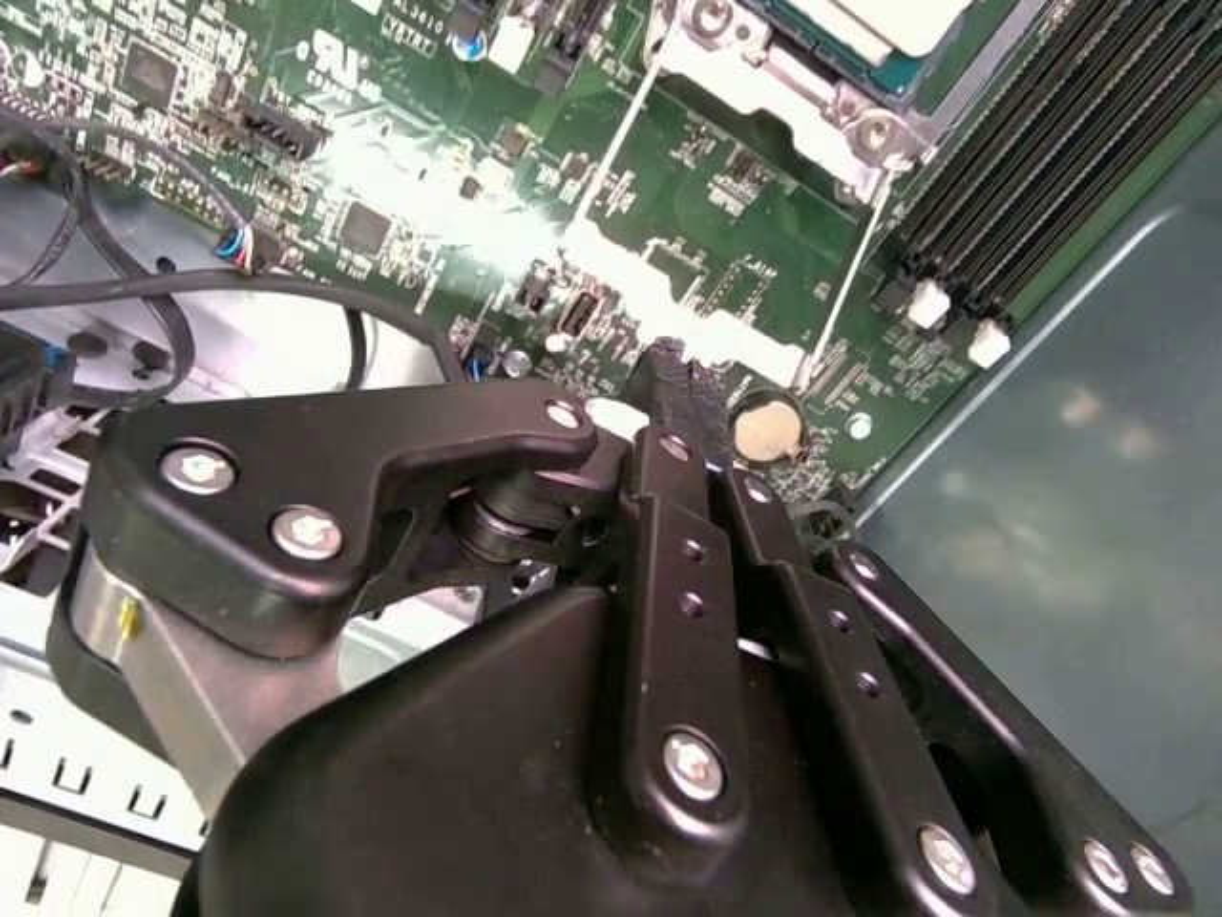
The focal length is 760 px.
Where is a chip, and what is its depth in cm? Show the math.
Pixel: (149, 75)
Endpoints: (141, 104), (157, 51)
Apparent size = sqrt((157 - 141)^2 + (104 - 51)^2) = 55 px
Actual size: about 1.3 cm
Distance from the camera = focal length * actual size / apparent size = 760 * 1.3 / 55 = 18.0 cm
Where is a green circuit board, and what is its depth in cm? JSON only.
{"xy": [451, 170], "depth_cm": 18.8}
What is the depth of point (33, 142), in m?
0.183
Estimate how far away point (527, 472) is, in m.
0.108
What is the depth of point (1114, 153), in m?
0.178
